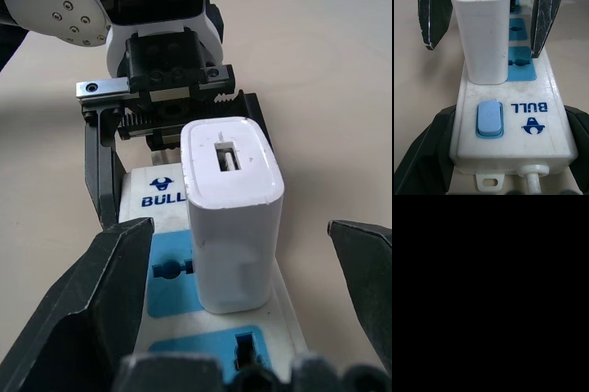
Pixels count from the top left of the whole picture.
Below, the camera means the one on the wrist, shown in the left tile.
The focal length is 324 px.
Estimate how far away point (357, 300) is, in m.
0.09
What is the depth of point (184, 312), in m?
0.10
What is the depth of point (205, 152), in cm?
9.7
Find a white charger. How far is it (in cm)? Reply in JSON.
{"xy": [231, 216], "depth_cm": 8.3}
